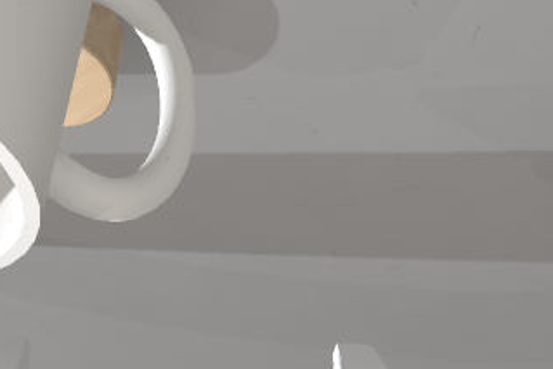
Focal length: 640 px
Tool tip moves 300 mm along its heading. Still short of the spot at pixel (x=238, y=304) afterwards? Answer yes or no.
no
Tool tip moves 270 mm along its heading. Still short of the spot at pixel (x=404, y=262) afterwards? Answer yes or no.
no
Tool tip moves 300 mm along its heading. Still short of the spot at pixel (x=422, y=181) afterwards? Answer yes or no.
no
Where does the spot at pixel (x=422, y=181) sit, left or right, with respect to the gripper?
right
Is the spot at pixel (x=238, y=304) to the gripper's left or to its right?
right
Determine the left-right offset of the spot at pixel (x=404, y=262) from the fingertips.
right: 11.4 cm
